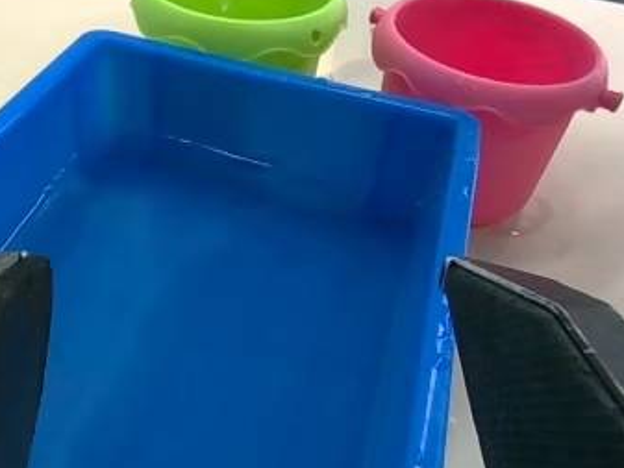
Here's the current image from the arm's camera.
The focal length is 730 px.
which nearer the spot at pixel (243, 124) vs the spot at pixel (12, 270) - The spot at pixel (12, 270).
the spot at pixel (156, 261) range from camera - 30.7cm.
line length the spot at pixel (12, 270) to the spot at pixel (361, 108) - 25.2cm.
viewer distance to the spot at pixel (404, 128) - 31.7cm.
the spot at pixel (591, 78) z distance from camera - 33.1cm.
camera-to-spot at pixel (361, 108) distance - 31.7cm.
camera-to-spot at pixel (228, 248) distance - 32.3cm.
